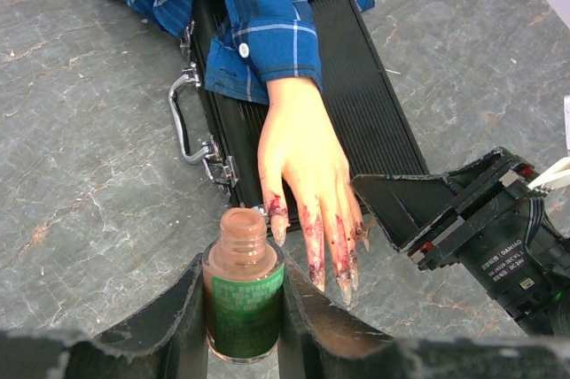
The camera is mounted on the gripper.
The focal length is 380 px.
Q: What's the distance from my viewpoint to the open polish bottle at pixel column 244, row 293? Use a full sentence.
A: The open polish bottle at pixel column 244, row 293 appears at a camera distance of 10.9cm.
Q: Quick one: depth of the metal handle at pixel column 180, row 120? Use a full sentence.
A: The metal handle at pixel column 180, row 120 appears at a camera distance of 42.9cm.
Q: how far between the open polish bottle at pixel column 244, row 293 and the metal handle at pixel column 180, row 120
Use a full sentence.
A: The distance separating the open polish bottle at pixel column 244, row 293 and the metal handle at pixel column 180, row 120 is roughly 35.2cm.
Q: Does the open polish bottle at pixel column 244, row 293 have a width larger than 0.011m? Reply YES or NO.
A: YES
